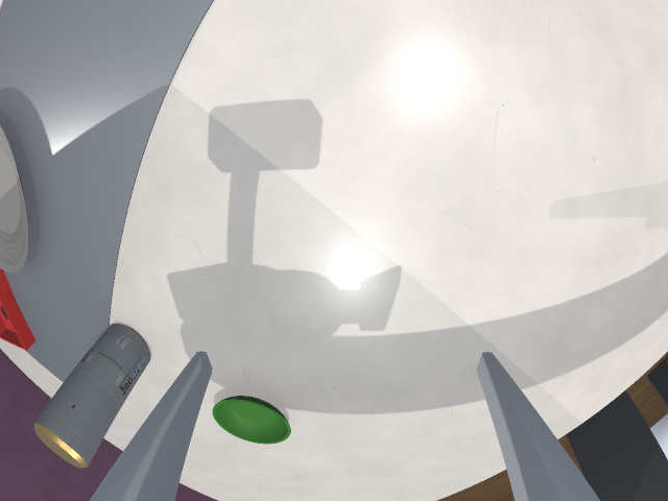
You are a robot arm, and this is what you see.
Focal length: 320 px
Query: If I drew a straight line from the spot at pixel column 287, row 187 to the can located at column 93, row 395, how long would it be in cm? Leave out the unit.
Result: 21.7
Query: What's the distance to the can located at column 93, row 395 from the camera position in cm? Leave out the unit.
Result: 18.2
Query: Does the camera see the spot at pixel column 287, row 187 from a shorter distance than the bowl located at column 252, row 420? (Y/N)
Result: Y
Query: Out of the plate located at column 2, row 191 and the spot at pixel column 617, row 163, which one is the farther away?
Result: plate located at column 2, row 191
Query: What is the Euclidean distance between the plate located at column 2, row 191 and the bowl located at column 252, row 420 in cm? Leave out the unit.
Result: 35.3
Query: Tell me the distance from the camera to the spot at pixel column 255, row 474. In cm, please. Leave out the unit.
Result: 36.9
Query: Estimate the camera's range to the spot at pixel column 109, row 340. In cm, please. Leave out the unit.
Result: 22.8
